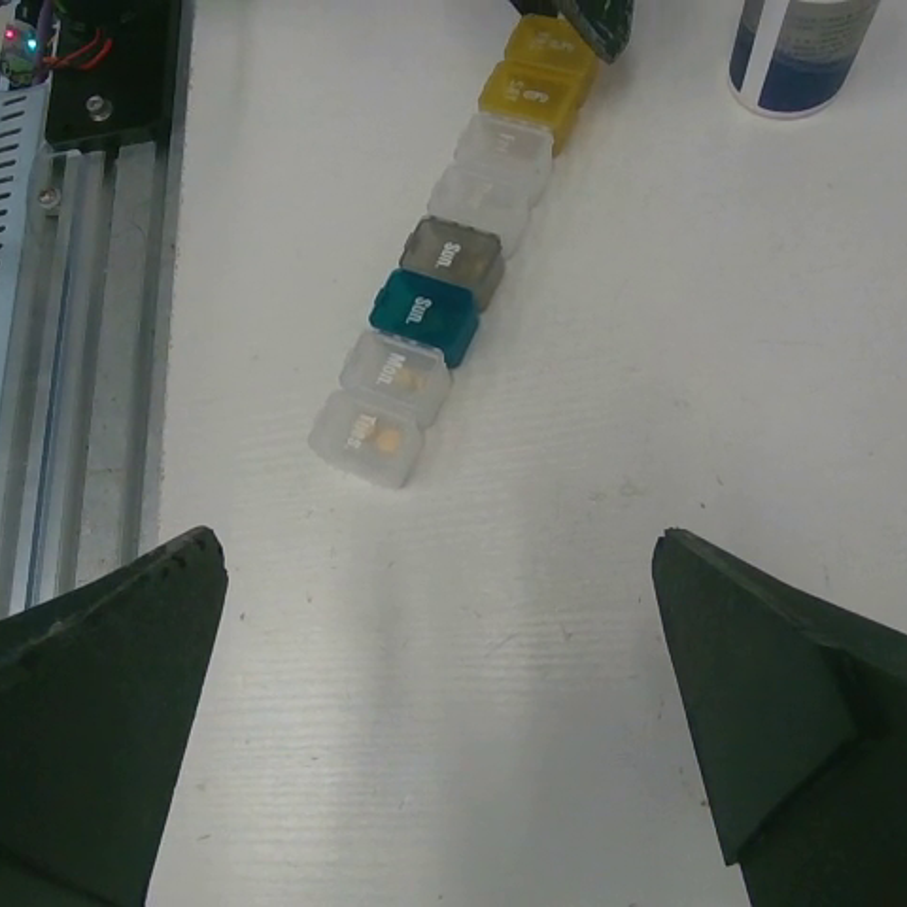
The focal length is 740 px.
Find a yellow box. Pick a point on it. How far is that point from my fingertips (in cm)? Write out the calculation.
Where the fingertips would meet: at (439, 546), depth ~ 14.9 cm
Yellow box: at (526, 93), depth ~ 33.0 cm
Ahead = object depth - fingertip depth = 33.0 - 14.9 = 18.1 cm
Right of the fingertips ~ 3.7 cm
Down from the fingertips ~ -18.2 cm
Total distance = sqrt(ahead**2 + right**2 + down**2) = sqrt(18.1**2 + 3.7**2 + (-18.2)**2) = 25.9 cm
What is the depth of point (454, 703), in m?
0.277
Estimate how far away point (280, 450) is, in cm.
32.0
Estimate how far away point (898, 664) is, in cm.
8.0
